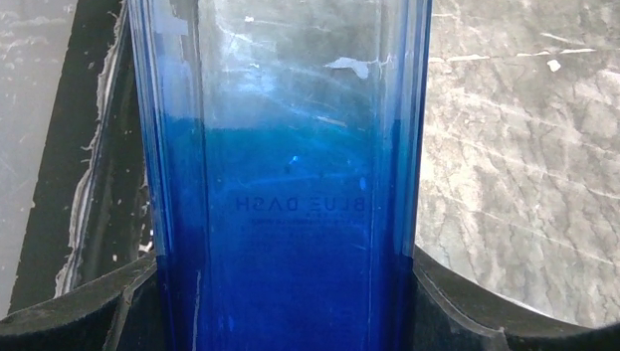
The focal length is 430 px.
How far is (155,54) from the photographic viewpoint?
0.10 m

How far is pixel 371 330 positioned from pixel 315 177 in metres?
0.04

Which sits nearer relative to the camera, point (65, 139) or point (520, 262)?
point (520, 262)

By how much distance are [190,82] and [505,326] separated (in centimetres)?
7.7

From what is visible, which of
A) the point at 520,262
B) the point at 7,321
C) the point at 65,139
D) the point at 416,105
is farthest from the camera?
the point at 65,139

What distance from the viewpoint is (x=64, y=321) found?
7.0 cm

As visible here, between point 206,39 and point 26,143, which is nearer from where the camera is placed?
point 206,39

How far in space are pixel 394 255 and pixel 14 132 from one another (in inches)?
15.13

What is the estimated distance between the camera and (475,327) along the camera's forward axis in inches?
2.59

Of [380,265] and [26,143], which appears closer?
[380,265]

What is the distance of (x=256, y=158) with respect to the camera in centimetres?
9.8

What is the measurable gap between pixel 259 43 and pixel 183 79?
1.9 centimetres

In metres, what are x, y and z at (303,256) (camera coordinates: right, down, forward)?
(-0.002, 0.019, 0.102)

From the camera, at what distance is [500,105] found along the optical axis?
0.857 ft

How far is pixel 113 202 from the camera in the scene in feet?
1.05

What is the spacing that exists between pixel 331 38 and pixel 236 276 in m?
0.06

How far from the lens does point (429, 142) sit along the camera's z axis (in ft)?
0.88

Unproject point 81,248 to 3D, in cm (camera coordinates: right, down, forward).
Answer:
(-16.9, 5.4, 31.6)

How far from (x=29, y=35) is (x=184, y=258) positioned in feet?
1.31

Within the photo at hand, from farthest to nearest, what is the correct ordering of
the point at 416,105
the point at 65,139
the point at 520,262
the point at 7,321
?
the point at 65,139, the point at 520,262, the point at 416,105, the point at 7,321

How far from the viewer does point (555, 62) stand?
0.26 m

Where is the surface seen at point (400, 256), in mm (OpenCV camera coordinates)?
(22, 20, 104)

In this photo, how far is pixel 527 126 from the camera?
0.832 feet
